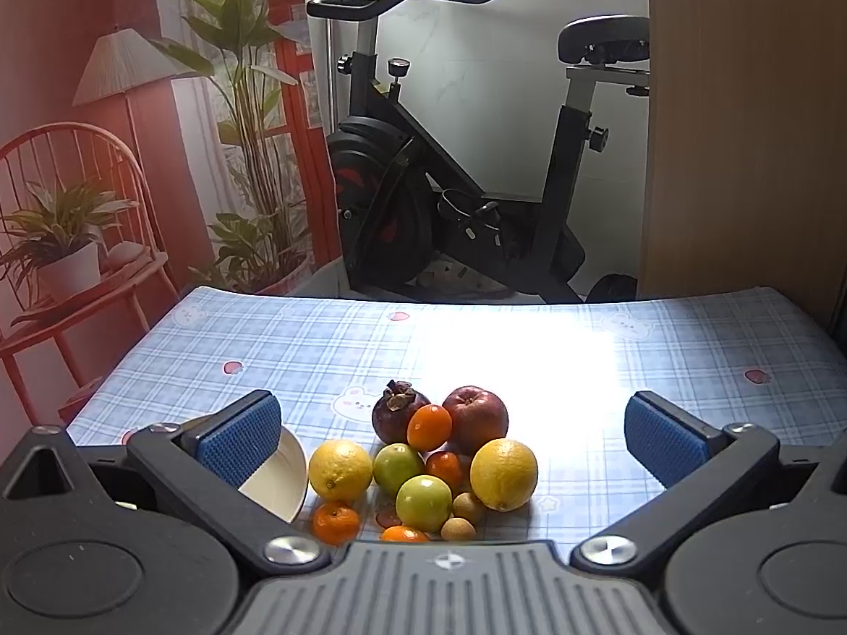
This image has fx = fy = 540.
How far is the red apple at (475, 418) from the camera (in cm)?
48.1
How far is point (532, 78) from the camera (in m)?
1.405
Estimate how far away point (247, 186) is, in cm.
119.7
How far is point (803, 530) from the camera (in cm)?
5.1
